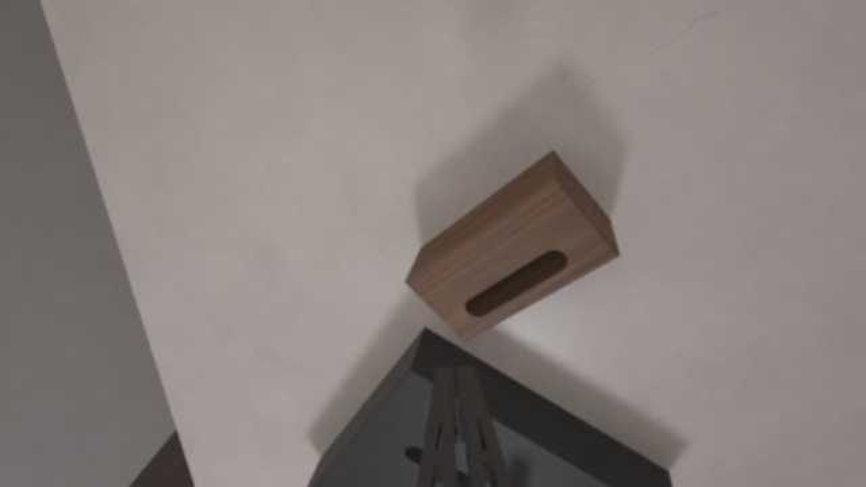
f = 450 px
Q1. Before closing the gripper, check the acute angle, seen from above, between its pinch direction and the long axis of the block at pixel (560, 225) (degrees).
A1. 43

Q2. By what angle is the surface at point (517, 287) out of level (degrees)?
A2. 89

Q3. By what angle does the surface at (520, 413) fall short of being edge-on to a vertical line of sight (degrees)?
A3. 0

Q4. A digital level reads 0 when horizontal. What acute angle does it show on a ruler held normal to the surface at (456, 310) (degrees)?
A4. 90

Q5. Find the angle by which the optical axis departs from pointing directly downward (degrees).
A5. 33

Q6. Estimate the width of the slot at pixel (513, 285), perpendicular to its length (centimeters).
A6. 0.9

